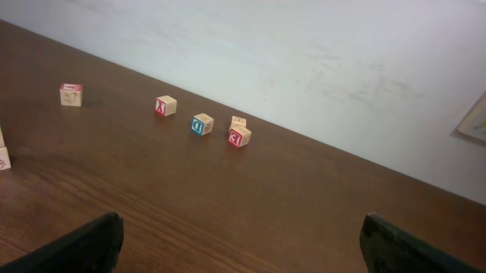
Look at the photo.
- What depth would a depth sensor at the camera report for the block seen at (x=203, y=121) in inches?
- It's about 18.4 inches away.
- What depth would a depth sensor at the camera report for the yellow-faced cube seen at (x=238, y=121) in inches?
- It's about 20.1 inches away.
- Any idea how wide the block seen at (x=203, y=121) is in inches?
- My estimate is 1.6 inches.
- distance the block seen at (x=203, y=121) and the yellow-faced cube seen at (x=238, y=121)
Report lengths in inches.
- approx 3.2 inches
